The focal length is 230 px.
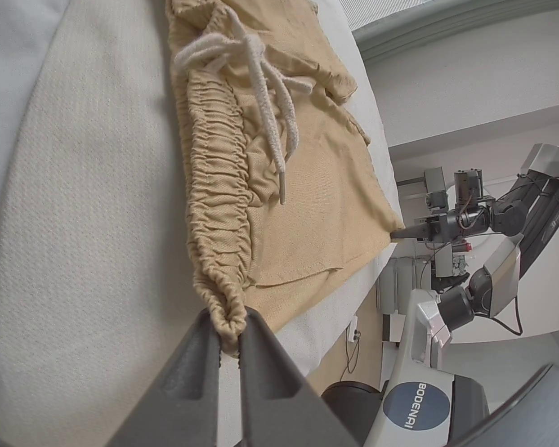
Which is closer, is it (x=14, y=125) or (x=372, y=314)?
(x=14, y=125)

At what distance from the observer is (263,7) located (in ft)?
0.58

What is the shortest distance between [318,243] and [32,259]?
212mm

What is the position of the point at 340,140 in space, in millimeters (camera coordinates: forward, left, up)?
(346, -96, 123)

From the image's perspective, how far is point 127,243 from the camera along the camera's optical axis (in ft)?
0.29

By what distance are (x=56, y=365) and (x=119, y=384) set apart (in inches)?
1.22

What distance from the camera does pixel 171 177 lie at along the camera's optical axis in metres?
0.11

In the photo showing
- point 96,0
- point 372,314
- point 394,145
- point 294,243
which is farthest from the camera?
point 372,314

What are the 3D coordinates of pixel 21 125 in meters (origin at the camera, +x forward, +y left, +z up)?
(0.048, 0.095, 0.034)

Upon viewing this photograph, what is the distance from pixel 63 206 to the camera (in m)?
0.07

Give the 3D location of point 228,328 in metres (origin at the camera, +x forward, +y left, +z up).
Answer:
(0.075, 0.016, -0.035)

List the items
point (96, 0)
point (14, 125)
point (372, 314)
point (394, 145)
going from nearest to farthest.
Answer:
point (14, 125), point (96, 0), point (394, 145), point (372, 314)

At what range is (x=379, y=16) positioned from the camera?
4.226 ft

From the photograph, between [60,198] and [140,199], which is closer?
[60,198]

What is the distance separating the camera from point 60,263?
65 mm

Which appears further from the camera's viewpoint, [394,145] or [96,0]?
[394,145]

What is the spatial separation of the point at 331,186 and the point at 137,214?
0.22 m

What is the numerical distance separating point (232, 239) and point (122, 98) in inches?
3.50

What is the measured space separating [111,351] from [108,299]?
25 millimetres

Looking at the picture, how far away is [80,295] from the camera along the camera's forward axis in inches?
2.77

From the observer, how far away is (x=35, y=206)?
5.6cm

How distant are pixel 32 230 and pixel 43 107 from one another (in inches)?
2.05

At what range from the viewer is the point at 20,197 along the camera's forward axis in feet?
0.17
